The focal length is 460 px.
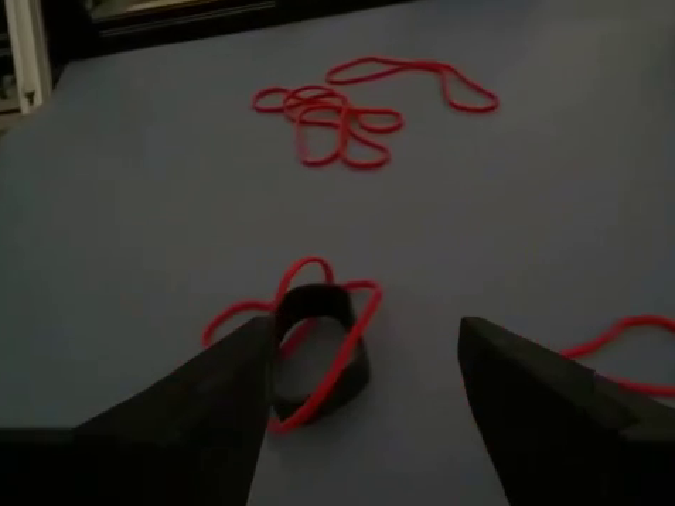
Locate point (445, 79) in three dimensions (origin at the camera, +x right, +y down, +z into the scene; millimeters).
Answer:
(75, -120, 321)

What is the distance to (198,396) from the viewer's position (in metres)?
0.07

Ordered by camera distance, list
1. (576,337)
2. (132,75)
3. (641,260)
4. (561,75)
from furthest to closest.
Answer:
(132,75) > (561,75) > (641,260) > (576,337)

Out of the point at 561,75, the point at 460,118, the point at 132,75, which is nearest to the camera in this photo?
the point at 460,118

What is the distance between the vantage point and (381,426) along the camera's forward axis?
151 mm

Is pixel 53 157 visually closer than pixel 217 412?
No

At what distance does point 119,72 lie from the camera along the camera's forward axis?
412 mm

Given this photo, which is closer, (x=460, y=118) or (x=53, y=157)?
(x=460, y=118)

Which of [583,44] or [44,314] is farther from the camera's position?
[583,44]

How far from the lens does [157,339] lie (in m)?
0.19

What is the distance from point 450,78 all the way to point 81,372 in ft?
0.94

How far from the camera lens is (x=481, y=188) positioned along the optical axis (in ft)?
0.76

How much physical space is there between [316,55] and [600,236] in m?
0.28

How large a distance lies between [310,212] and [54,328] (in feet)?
0.42

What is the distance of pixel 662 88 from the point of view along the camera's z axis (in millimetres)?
280

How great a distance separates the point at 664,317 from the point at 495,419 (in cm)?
11.9

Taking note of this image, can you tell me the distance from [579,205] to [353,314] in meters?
0.12

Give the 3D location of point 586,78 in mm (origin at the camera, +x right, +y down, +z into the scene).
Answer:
(162, -114, 301)

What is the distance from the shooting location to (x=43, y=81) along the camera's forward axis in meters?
0.39

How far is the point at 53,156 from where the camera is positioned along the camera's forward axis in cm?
31.6

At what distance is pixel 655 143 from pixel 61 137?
38.3cm

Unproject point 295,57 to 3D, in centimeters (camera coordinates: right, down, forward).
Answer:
(-3.6, -16.5, 38.7)

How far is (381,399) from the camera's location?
0.518 feet
